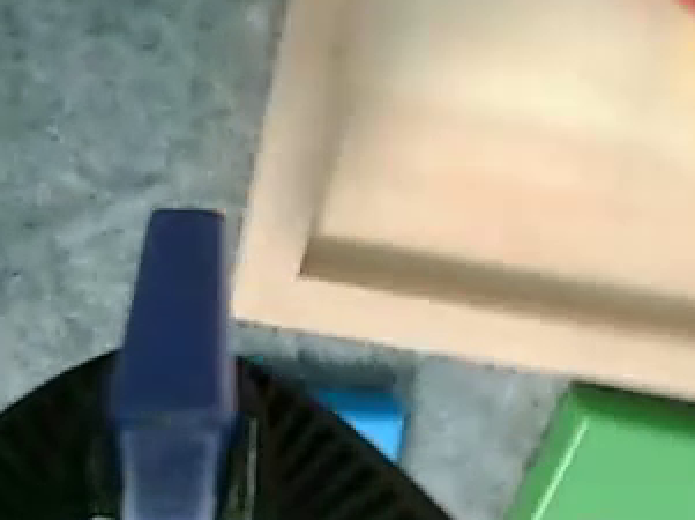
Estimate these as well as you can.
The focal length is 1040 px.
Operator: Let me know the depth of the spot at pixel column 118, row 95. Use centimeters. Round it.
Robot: About 16 cm
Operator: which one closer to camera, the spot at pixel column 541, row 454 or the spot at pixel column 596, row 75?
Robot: The spot at pixel column 596, row 75
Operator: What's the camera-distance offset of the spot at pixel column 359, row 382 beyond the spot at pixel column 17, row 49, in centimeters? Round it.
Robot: About 4 cm
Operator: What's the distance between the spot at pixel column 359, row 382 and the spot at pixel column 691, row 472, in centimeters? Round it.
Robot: About 6 cm
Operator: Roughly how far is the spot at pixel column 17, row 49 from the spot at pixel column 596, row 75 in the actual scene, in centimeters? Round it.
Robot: About 9 cm
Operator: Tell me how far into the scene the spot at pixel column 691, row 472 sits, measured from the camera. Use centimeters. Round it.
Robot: About 19 cm
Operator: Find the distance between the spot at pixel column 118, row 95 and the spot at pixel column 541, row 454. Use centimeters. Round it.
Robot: About 10 cm
